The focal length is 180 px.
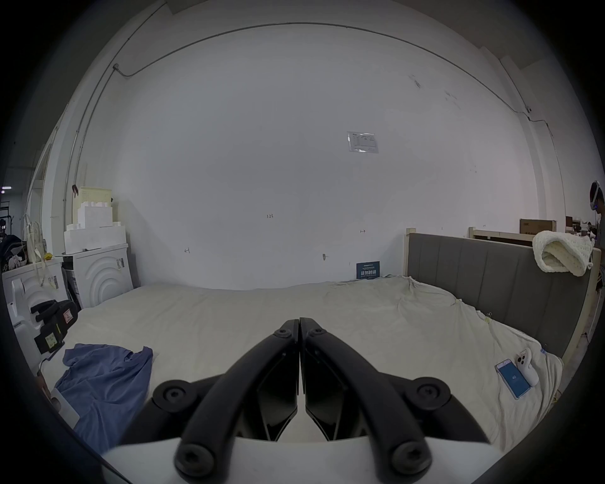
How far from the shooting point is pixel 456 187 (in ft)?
3.680

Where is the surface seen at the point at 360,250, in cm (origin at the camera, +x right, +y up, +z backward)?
(38.9, -5.4, -116.0)

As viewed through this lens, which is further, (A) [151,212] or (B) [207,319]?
(A) [151,212]

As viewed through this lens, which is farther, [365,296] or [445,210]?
[445,210]

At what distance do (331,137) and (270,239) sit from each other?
0.803 metres

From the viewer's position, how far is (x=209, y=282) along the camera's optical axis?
3.750 ft

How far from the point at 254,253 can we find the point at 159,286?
80.5cm

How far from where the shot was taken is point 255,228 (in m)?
1.121

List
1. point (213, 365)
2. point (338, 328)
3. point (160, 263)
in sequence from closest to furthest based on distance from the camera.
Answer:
point (213, 365), point (338, 328), point (160, 263)

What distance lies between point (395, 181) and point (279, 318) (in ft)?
3.763

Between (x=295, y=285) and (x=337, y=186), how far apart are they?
0.694 meters

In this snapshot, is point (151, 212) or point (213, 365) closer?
point (213, 365)

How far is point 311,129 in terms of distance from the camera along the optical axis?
3.491 feet

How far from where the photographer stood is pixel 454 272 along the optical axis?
2.038 feet

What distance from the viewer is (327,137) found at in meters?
1.075

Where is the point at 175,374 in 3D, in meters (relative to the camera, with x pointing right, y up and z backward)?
(-0.360, -0.372, -0.328)

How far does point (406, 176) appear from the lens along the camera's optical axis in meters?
1.116

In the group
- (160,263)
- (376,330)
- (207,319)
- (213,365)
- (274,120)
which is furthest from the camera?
(160,263)

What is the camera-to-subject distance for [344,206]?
1128mm

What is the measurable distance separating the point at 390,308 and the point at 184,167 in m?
1.538

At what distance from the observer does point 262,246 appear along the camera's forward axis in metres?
1.134

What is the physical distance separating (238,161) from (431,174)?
1446 mm

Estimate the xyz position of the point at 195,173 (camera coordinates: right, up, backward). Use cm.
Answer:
(-75.7, 49.1, -106.3)
